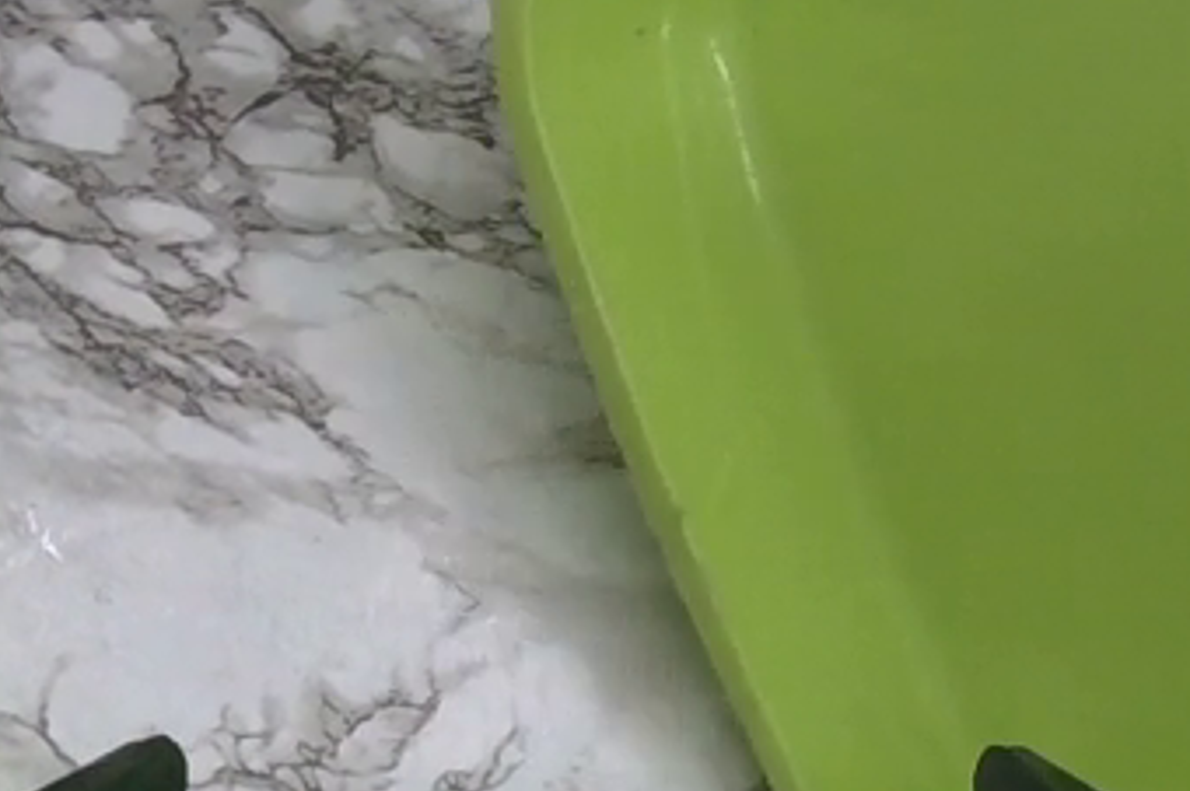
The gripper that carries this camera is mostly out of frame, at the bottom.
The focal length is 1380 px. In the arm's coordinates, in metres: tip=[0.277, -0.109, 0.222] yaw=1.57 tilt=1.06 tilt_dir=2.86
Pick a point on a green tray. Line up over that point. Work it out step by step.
Green tray: pixel (1142, 197)
Spot straight below the gripper: (230, 766)
Gap right in the image ≈ 0.183 m
Gap up in the image ≈ 0.133 m
Image right, in the arm's axes = (cos(yaw), sin(yaw)) = (cos(1.57), sin(1.57)) = (0.001, 1.000)
Image up, in the arm's axes = (-sin(yaw), cos(yaw)) = (-1.000, 0.001)
Move = gap right × image right + gap up × image up = 0.183 × (0.001, 1.000) + 0.133 × (-1.000, 0.001) = (-0.133, 0.183) m
Target = tip + move = (0.277, -0.109) + (-0.133, 0.183) = (0.144, 0.074) m
Length of the move = √((-0.133)² + 0.183²) = 0.226 m
Lined up before the move (within 0.02 m)? 0.226 ≥ 0.02, so no
